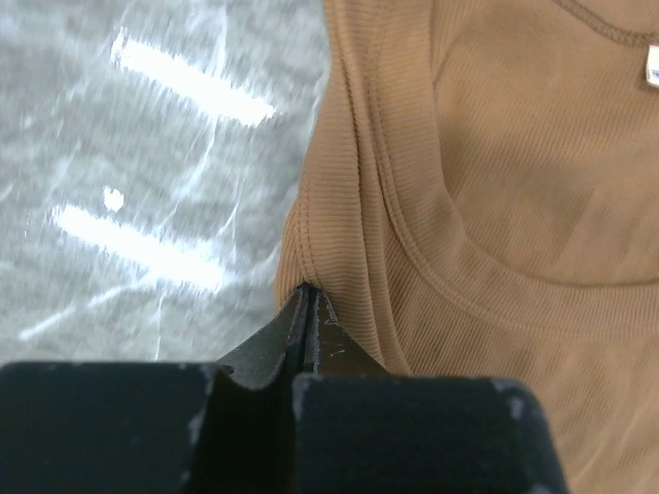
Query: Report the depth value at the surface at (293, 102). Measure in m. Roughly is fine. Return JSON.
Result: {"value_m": 0.14}
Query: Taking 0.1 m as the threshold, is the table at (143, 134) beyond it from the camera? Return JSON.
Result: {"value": true}
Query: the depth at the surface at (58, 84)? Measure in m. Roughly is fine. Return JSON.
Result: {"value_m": 0.13}
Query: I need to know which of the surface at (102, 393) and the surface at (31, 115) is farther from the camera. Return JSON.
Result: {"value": "surface at (31, 115)"}
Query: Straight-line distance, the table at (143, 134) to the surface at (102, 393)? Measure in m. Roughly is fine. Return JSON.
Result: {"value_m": 0.12}
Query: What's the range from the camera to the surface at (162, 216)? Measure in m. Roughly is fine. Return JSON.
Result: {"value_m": 0.14}
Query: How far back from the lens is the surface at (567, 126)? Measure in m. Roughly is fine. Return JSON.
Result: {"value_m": 0.14}
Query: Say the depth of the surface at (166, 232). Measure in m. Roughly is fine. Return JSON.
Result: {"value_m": 0.15}
